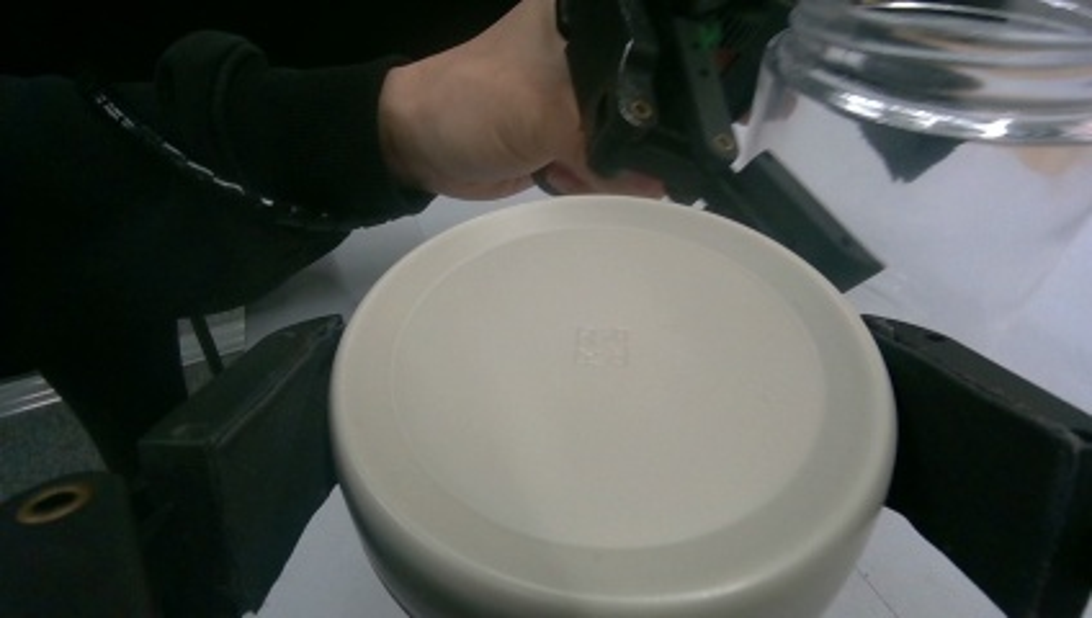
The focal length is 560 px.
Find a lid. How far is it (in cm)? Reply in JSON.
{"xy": [614, 402], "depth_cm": 7.4}
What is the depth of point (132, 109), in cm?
22.1
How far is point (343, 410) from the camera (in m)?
0.072
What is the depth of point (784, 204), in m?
0.138
